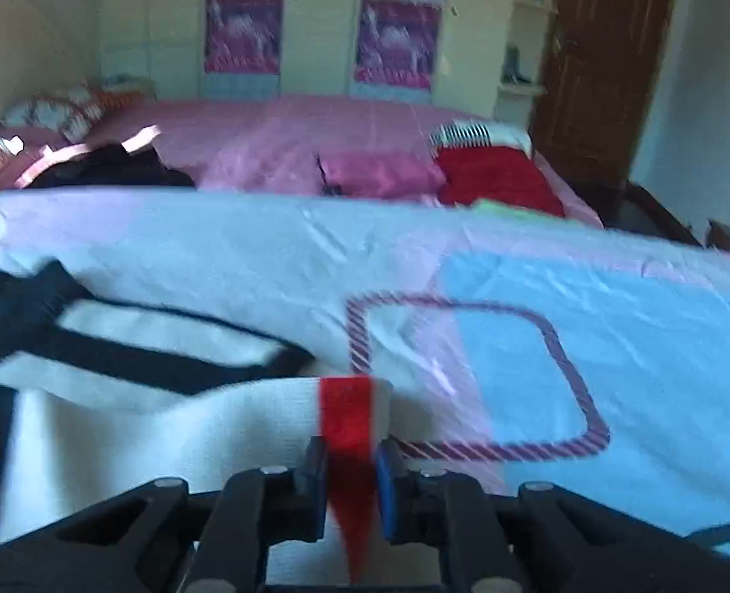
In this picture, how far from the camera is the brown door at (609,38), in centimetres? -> Approximately 241.0 cm.
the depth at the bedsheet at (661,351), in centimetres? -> Approximately 23.7 cm.
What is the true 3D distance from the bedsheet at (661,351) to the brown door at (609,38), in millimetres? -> Approximately 3027 mm.
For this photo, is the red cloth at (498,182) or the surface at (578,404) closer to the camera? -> The surface at (578,404).
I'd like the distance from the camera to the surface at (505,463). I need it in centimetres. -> Approximately 17.1 cm.
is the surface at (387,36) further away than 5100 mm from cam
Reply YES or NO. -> NO.
